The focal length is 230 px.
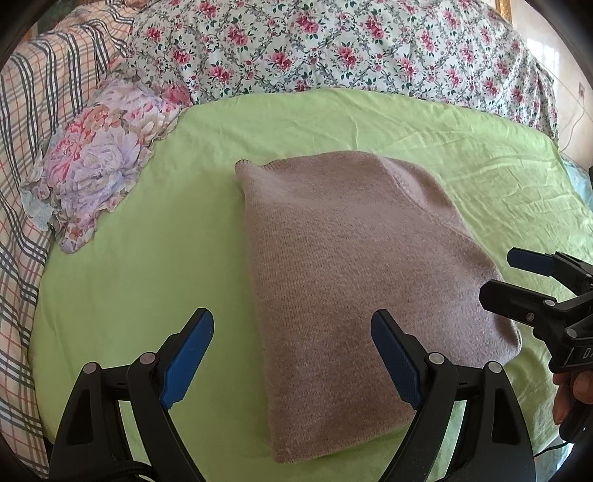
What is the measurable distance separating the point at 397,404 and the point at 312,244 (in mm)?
130

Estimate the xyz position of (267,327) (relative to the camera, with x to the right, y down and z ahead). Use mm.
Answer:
(-16, 51, 142)

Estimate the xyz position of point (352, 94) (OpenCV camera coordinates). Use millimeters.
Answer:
(130, -334, 400)

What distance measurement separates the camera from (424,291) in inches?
5.77

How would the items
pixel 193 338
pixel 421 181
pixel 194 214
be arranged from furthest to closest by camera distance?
pixel 194 214, pixel 421 181, pixel 193 338

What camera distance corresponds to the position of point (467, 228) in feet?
0.617

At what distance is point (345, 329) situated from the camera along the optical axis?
0.434ft

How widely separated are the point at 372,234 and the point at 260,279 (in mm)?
95

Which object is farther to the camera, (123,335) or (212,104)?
(212,104)

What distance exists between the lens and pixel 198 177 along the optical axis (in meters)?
0.332

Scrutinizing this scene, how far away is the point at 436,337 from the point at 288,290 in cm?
11.3

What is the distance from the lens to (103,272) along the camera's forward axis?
237 millimetres

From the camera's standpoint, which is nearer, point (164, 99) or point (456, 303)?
point (456, 303)

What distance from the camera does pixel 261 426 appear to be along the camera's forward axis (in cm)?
13.7

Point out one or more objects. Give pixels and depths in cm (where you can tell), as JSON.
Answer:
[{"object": "pinkish-brown knit garment", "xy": [356, 282], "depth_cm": 14.9}, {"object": "floral pillow", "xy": [100, 159]}, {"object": "green bedsheet", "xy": [148, 289], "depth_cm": 22.0}]

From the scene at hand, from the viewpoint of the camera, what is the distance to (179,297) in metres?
0.213

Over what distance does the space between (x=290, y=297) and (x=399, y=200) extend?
0.158 meters

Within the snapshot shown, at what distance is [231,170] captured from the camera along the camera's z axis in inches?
13.06
